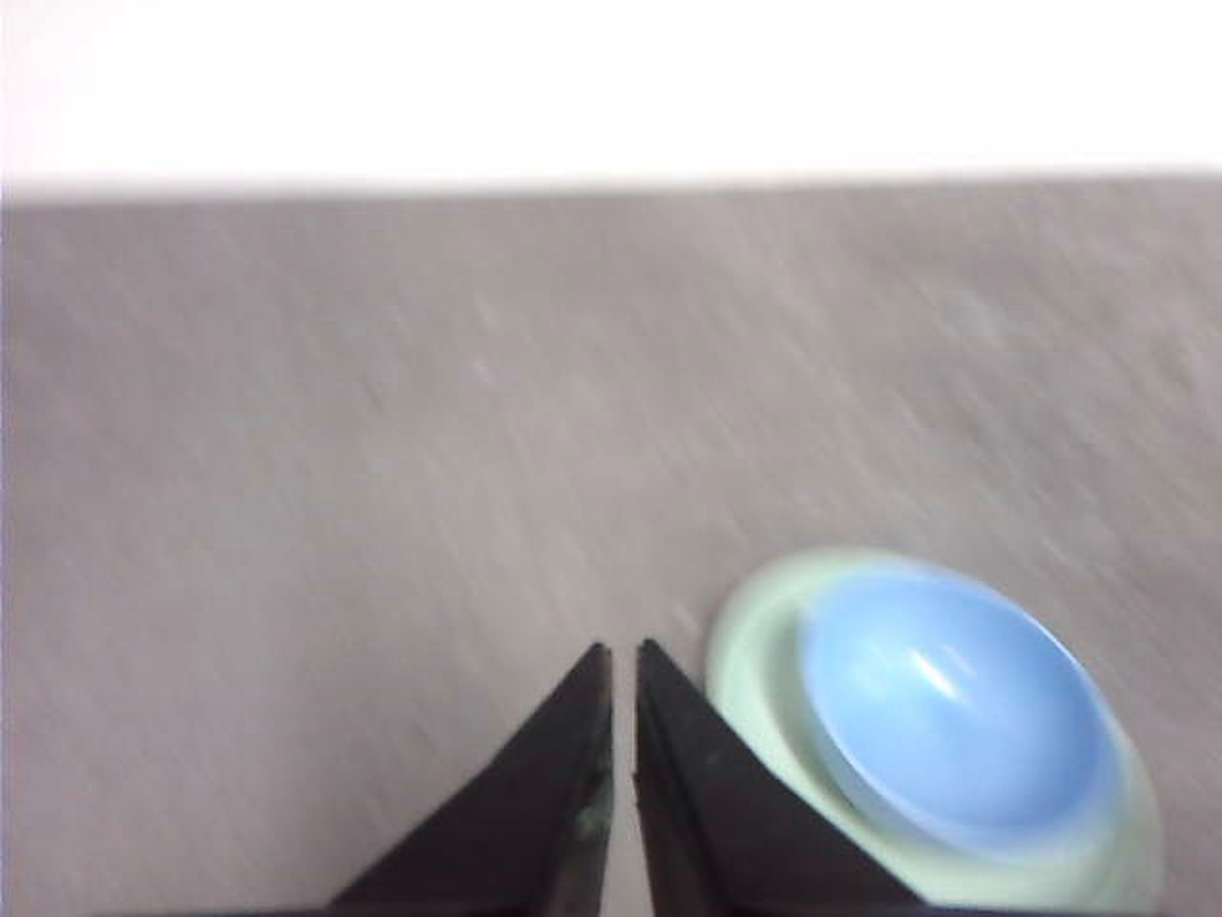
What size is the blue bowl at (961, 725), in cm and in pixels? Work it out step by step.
Physical span ≈ 13.8 cm
Edges: (917, 567), (998, 853)
Span in the image = √((998 − 917)² + (853 − 567)²) = 297 px
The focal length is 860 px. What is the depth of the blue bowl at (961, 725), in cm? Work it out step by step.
Distance from the camera = focal length × physical span / span in the image = 860 × 13.8 / 297 = 40.0 cm
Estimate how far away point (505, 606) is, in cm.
46.3
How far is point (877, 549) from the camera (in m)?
0.529
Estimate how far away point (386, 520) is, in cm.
49.7
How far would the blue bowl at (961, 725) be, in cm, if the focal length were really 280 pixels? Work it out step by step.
Distance from the camera = focal length × physical span / span in the image = 280 × 13.8 / 297 = 13.0 cm
